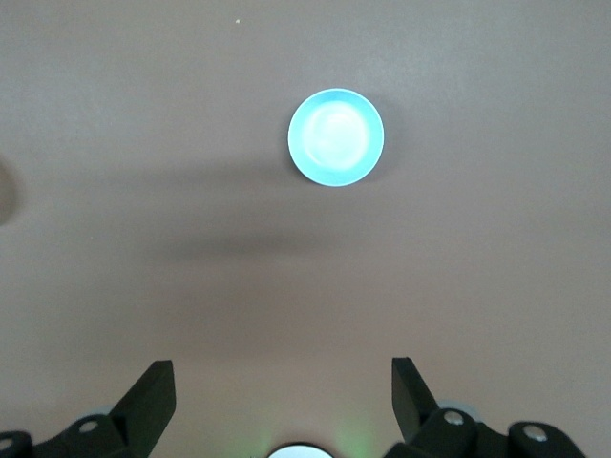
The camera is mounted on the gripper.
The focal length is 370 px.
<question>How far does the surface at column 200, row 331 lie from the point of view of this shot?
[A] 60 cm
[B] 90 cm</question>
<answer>[A] 60 cm</answer>
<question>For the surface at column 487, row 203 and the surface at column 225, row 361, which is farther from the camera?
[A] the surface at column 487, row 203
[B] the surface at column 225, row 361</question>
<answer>[B] the surface at column 225, row 361</answer>
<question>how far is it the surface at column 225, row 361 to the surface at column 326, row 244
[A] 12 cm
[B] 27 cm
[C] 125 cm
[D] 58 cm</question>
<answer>[B] 27 cm</answer>
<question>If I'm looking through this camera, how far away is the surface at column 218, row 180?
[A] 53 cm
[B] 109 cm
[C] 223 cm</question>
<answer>[A] 53 cm</answer>
